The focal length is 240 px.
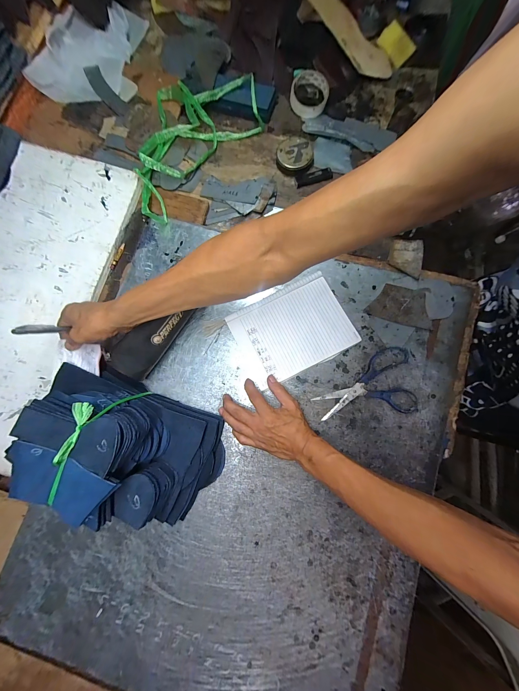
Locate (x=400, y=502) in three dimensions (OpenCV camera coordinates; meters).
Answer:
(0.154, 0.171, 0.260)

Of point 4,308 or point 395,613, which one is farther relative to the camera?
point 4,308

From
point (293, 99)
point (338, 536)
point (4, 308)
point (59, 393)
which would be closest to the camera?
point (59, 393)

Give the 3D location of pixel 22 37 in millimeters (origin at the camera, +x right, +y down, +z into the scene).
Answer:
(-488, -635, 492)

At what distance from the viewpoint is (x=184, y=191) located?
0.52 meters

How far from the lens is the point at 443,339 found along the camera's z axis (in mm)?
413

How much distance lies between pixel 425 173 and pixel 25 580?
0.72 meters

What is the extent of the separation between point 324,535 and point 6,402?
1.917ft

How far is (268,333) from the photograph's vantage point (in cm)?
43.3

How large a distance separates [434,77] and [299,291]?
2.161 feet

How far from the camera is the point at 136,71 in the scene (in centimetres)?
56.2

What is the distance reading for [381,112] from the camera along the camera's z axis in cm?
56.4

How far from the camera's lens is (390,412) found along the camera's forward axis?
40.8cm

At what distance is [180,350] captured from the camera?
444 millimetres

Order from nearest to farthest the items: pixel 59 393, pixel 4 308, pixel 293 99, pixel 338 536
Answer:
pixel 59 393 → pixel 338 536 → pixel 4 308 → pixel 293 99

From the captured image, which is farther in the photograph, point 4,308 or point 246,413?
point 4,308

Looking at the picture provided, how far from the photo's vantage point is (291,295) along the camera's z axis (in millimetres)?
439

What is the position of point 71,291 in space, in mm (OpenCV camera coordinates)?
(-350, -100, 446)

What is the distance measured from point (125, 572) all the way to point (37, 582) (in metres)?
0.14

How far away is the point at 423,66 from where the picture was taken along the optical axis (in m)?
0.57

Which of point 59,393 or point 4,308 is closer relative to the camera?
point 59,393

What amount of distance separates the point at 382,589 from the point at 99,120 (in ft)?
3.46

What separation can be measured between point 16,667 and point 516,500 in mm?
1825
